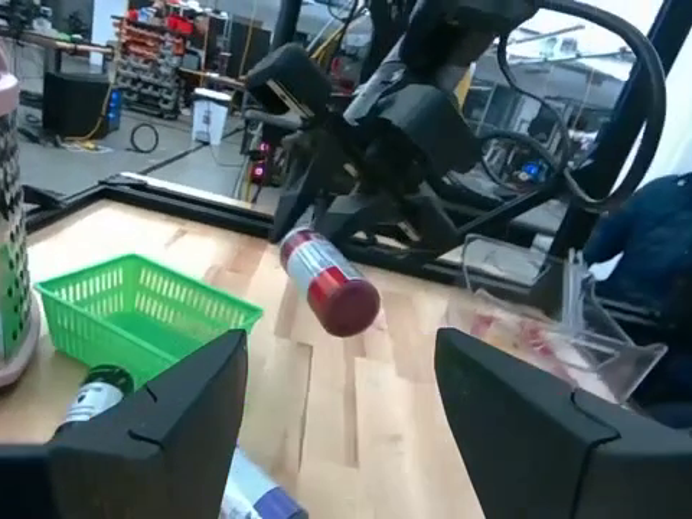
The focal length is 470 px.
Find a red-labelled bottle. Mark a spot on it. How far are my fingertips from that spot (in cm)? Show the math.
Where the fingertips would meet: pixel (344, 346), depth ≈ 11.0 cm
Red-labelled bottle: pixel (343, 296), depth ≈ 24.6 cm
Ahead = object depth - fingertip depth = 24.6 - 11.0 = 13.6 cm
Right of the fingertips ≈ 1.2 cm
Down from the fingertips ≈ -0.2 cm
Total distance = sqrt(ahead^2 + right^2 + down^2) = sqrt(13.6^2 + 1.2^2 + (-0.2)^2) = 13.7 cm
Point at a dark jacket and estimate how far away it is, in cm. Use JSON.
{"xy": [676, 235], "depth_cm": 128.6}
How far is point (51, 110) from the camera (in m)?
3.772
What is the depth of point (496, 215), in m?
0.699
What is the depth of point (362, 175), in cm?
32.8
